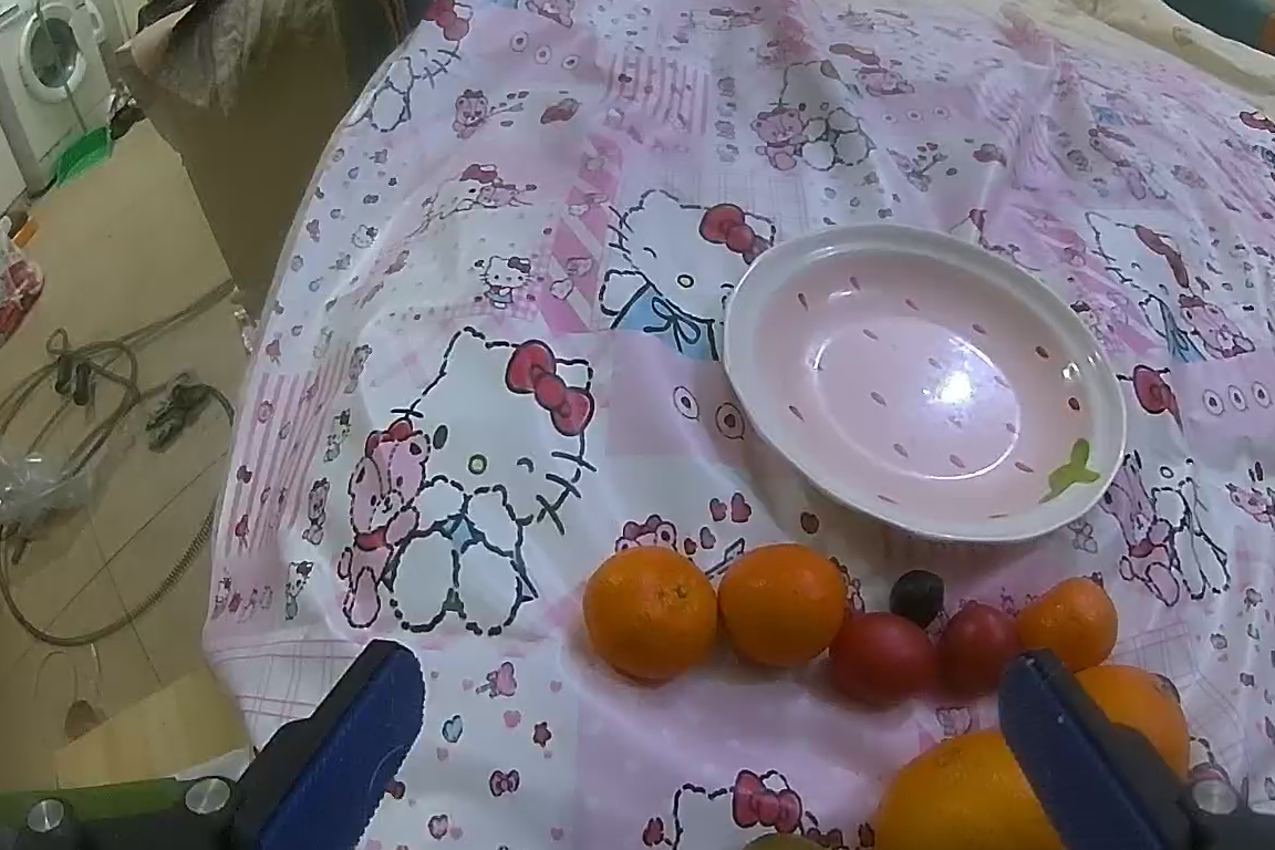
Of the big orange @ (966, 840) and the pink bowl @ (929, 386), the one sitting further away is the pink bowl.
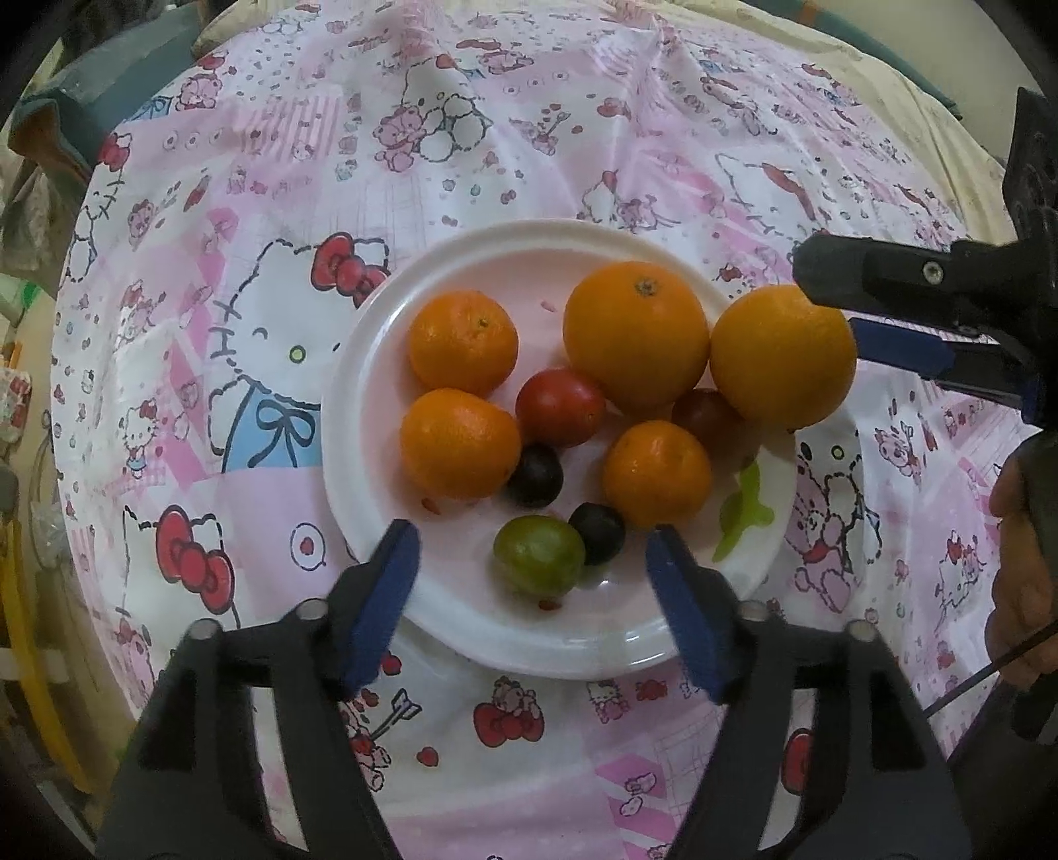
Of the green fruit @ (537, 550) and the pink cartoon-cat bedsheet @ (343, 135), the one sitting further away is the pink cartoon-cat bedsheet.
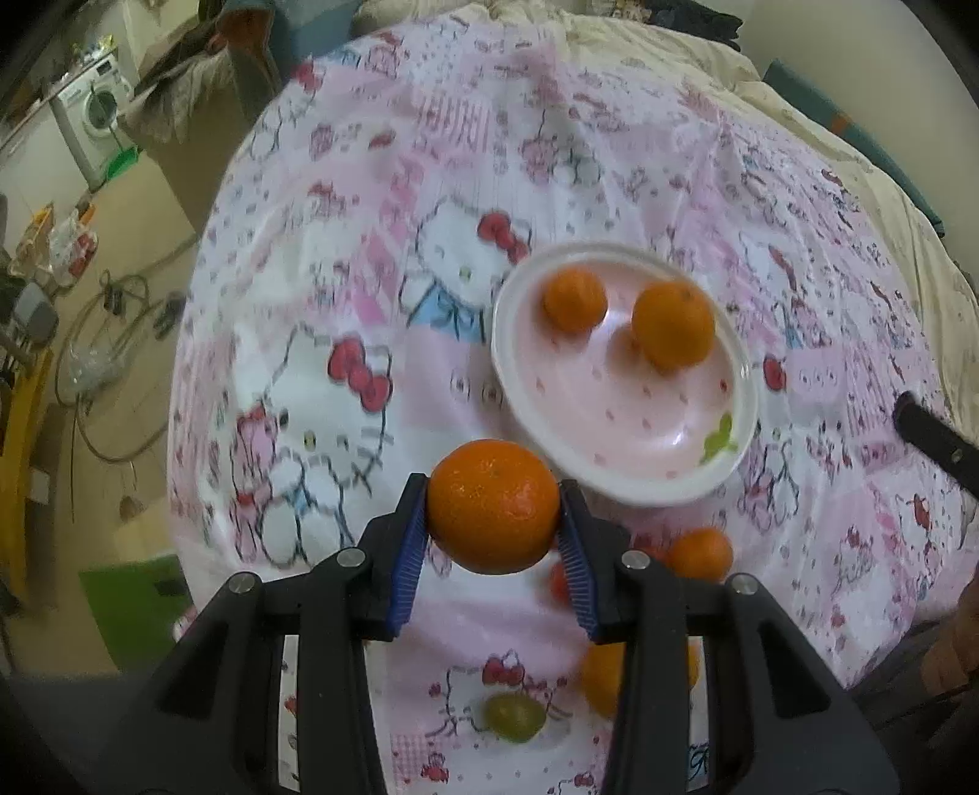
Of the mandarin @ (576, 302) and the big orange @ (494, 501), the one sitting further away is the mandarin.
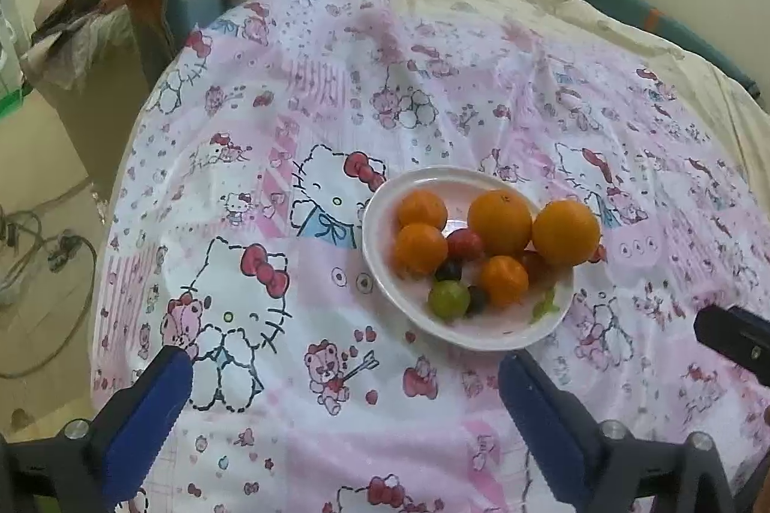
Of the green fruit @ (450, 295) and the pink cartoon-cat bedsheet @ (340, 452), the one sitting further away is the green fruit.
